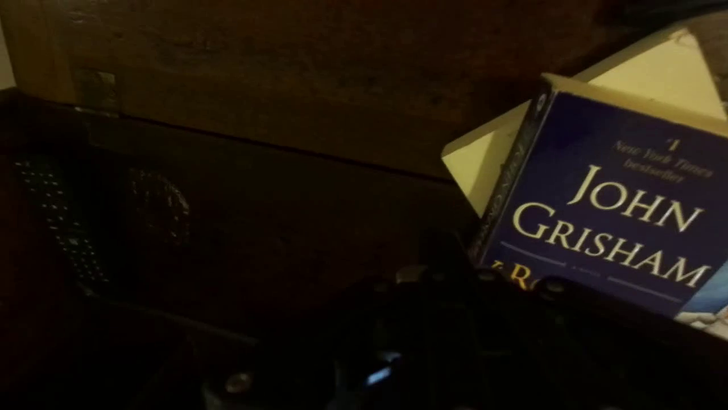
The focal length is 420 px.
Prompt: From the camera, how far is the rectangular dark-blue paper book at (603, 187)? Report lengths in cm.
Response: 19.8 cm

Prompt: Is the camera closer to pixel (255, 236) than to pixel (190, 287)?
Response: yes

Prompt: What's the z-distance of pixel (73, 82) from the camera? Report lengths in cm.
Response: 33.9 cm

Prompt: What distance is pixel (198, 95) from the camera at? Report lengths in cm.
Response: 30.9 cm

